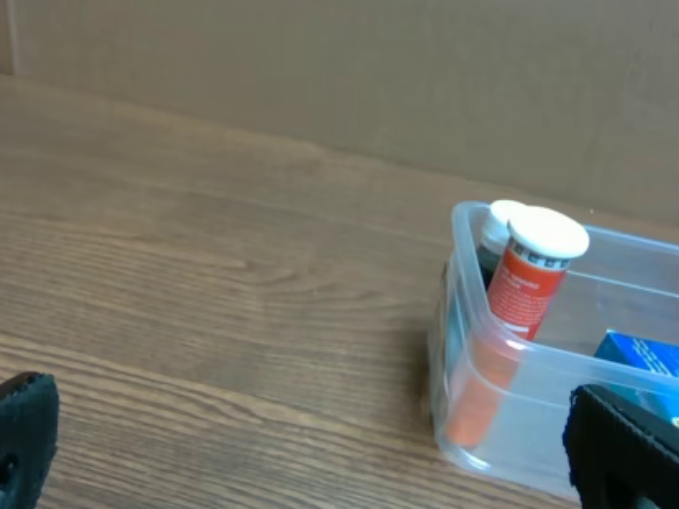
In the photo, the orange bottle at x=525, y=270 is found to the right of the gripper.
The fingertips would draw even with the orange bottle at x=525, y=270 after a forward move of 0.127 m.
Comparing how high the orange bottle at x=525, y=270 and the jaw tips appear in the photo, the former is higher.
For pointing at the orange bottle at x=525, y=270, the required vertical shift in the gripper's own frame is down.
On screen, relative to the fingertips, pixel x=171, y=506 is lower.
